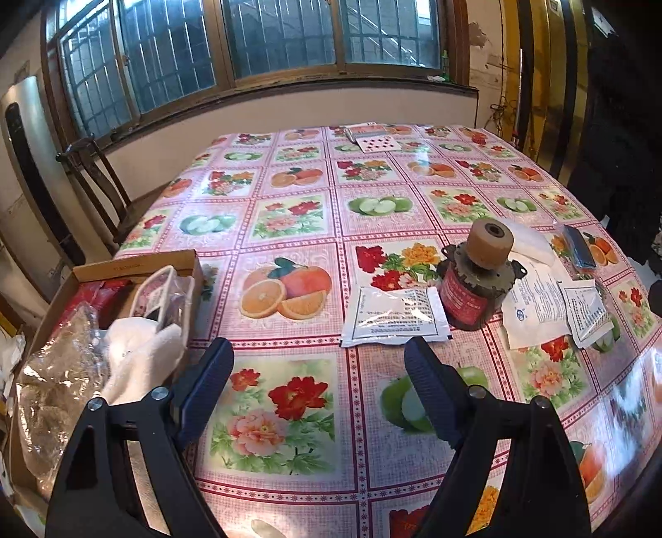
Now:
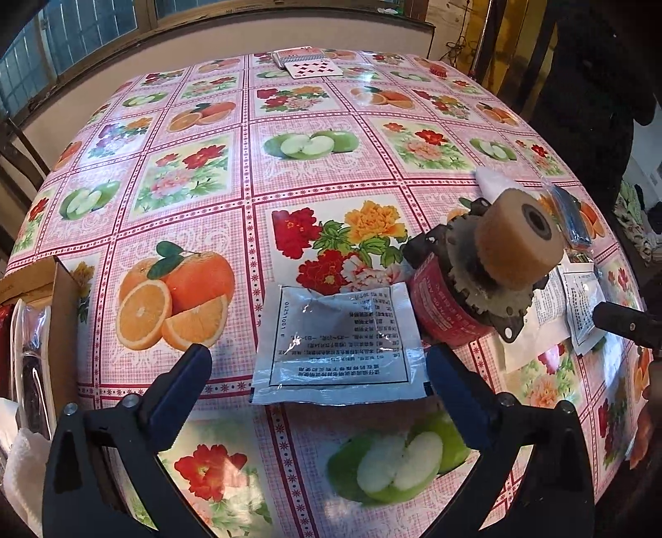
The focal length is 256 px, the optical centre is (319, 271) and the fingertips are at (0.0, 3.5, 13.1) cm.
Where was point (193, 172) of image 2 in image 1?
[298, 218]
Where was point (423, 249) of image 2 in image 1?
[446, 264]
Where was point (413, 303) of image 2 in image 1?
[441, 297]
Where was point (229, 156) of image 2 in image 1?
[323, 209]
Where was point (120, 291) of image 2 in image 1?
[244, 283]
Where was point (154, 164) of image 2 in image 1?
[264, 208]
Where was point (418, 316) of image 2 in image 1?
[445, 304]
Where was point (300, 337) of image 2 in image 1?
[372, 313]
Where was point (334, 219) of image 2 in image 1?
[395, 252]
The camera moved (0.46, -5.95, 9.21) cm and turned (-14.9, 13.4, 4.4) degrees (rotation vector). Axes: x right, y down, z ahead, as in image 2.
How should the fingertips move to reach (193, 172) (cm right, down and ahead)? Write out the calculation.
In image 1: (298, 218)
Lens distortion: too large to triangulate
Depth ≈ 20.8 cm
Right of the camera ≈ -11.9 cm
Down from the camera ≈ -9.4 cm
Offset = (right, down, depth) − fingertips = (-11.9, -9.4, 20.8) − (0.0, 3.5, 13.1) = (-11.9, -12.9, 7.7) cm
Between the fingers? no
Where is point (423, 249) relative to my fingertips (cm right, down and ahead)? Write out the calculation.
In image 1: (446, 264)
Lens distortion: small
Corrected for the turn = (446, 264) rotated by (14.9, -13.4, -4.4) degrees = (378, 191)
Parallax in y = 191 − 249 = -58 px
Pixels from centre = 191 − 271 = -80 px
Depth = (focal length × move down − pixels from centre × move ahead) ÷ parallax = (256 × (-5.95) − (-80) × 9.21) ÷ (-58) = (-1523.2 − (-736.8)) ÷ (-58) = -786.4 ÷ (-58) = 13.6 cm
Right of the camera ≈ 5.8 cm
Down from the camera ≈ -1.3 cm
Offset = (right, down, depth) − fingertips = (5.8, -1.3, 13.6) − (0.0, 3.5, 13.1) = (5.8, -4.8, 0.5) cm
Between the fingers? no
